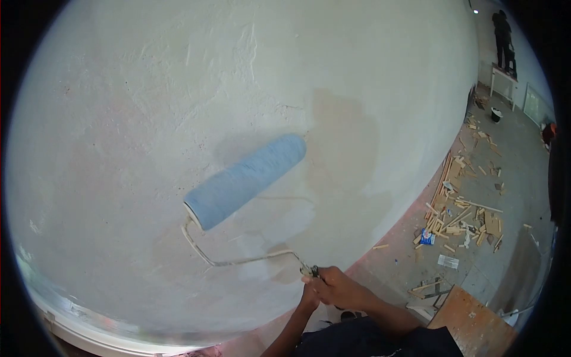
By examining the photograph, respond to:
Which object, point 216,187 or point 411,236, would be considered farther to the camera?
point 411,236

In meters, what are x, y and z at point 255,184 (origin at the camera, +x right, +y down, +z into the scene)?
(-0.041, 0.007, 0.250)

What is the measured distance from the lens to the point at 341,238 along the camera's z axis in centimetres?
78.0

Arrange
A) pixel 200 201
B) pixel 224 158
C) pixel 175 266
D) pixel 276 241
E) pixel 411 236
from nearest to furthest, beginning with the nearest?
pixel 200 201 → pixel 224 158 → pixel 175 266 → pixel 276 241 → pixel 411 236

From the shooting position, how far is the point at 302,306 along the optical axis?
1.366ft

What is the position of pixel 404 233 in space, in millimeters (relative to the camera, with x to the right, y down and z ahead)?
(1041, 466, 1277)

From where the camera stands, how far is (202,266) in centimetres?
41.7

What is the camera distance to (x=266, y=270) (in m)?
0.590

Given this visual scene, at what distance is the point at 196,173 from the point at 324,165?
0.301m

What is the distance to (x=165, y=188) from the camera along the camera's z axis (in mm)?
274

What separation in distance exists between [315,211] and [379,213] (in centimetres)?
63.3

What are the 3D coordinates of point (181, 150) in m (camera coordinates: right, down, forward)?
(-0.167, -0.047, 0.260)

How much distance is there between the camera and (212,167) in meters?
0.305

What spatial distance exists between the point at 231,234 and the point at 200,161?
0.207 m

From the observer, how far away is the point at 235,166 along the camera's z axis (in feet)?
0.779

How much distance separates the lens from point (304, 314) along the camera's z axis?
411 millimetres

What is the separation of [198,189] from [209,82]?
160 millimetres

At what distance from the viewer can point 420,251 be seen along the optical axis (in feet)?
3.751

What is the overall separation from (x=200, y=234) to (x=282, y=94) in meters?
0.339

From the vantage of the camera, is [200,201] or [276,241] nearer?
[200,201]

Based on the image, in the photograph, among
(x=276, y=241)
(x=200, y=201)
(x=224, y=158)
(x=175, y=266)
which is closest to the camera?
(x=200, y=201)

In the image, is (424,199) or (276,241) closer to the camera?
(276,241)

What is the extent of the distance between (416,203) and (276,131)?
167.7cm
